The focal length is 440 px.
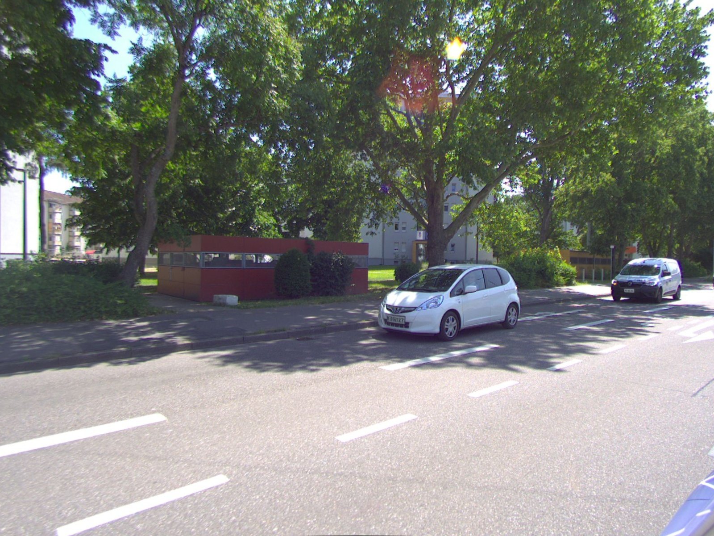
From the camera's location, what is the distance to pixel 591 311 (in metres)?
13.9

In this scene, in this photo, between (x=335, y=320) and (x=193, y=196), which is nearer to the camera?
(x=335, y=320)

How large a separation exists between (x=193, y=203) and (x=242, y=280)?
7.59 meters

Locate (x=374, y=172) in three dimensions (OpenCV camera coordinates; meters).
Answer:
(0.91, -4.79, 22.99)

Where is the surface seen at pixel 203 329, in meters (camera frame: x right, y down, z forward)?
(-3.10, 1.20, 8.97)

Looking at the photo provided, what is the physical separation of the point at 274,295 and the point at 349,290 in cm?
380

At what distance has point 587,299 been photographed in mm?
18457

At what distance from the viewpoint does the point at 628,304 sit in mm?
16190

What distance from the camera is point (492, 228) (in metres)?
29.7

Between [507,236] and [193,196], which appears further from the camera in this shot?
[507,236]

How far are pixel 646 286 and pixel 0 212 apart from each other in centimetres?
4471

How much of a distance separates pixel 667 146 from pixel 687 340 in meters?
28.5

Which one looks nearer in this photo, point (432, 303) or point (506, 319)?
point (432, 303)

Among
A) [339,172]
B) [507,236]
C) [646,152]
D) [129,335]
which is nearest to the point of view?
[129,335]

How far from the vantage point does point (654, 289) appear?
17269mm

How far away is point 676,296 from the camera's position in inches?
782

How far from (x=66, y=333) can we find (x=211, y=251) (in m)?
7.44

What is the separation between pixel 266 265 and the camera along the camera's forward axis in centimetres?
1695

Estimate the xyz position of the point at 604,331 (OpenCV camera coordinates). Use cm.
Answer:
(554, 136, 989)

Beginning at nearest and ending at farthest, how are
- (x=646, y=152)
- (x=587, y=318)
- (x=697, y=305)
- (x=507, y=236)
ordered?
(x=587, y=318) < (x=697, y=305) < (x=507, y=236) < (x=646, y=152)

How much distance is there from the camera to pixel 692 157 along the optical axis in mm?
32697

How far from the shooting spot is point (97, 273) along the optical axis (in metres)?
11.8

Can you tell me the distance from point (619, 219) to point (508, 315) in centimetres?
2726
